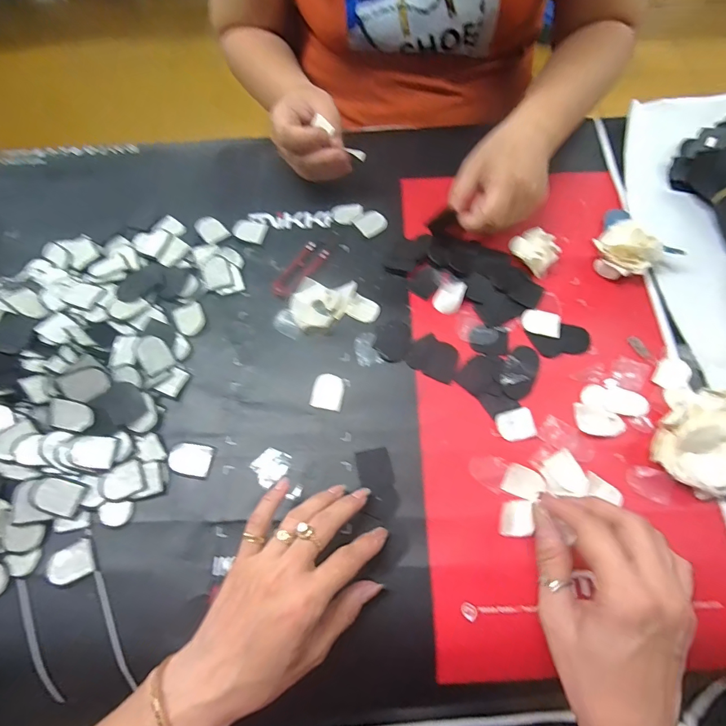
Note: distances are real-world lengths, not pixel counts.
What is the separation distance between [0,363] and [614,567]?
46.4 cm

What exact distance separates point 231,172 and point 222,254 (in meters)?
0.111

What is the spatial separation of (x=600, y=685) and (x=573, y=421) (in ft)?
0.590

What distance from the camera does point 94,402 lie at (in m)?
0.342

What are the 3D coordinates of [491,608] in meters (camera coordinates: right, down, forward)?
(0.091, 0.173, 0.297)

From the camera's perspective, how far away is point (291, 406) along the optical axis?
35.9cm

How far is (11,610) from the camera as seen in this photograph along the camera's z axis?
30.4 centimetres

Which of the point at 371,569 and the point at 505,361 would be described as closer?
the point at 371,569

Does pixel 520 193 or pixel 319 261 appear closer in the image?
pixel 520 193

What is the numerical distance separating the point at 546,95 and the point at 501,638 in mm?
446

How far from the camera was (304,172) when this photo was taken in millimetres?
402

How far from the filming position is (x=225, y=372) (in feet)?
1.215

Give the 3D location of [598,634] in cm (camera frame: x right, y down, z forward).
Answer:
(12.5, 14.4, 22.3)

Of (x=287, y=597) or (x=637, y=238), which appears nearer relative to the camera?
(x=287, y=597)

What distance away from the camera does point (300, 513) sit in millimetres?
285

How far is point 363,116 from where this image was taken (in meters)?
0.509

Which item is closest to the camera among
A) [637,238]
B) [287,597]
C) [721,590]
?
[287,597]

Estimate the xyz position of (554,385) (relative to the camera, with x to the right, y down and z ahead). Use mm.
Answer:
(163, 19, 358)

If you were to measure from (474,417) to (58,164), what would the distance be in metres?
0.510

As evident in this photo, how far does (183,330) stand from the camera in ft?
1.248

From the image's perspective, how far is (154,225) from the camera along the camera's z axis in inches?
16.62

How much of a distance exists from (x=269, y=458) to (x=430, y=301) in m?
0.199

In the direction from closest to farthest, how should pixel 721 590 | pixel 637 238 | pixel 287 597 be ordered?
pixel 287 597
pixel 721 590
pixel 637 238
